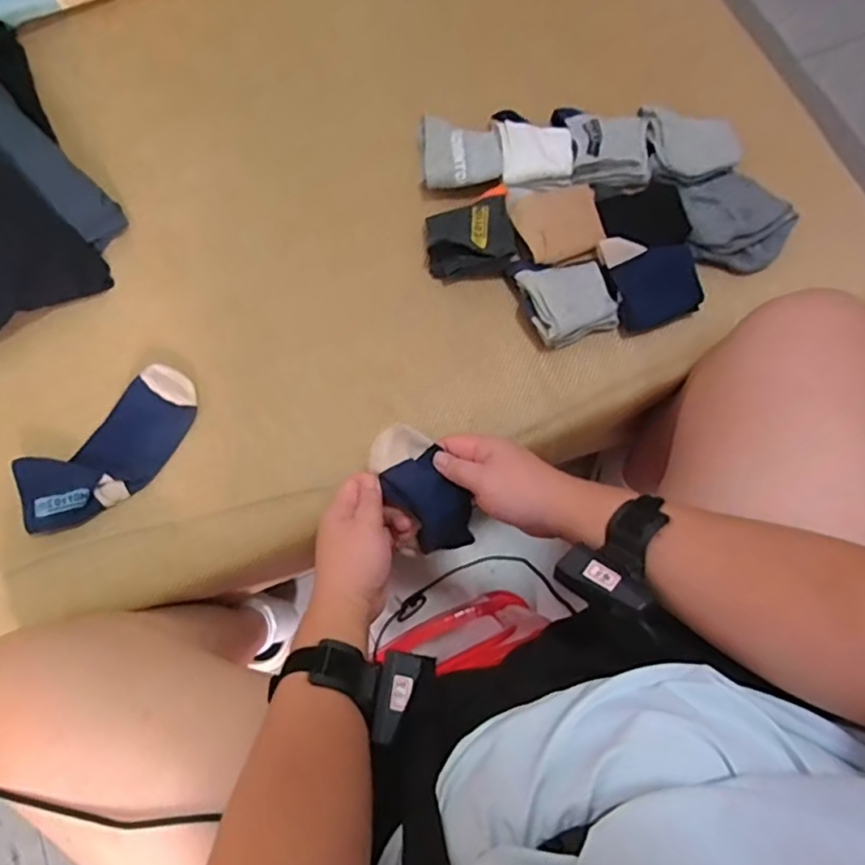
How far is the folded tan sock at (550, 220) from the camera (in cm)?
65.0
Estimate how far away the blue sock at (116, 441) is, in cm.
62.3
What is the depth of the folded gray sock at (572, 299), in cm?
63.7
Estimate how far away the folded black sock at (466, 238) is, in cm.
65.1
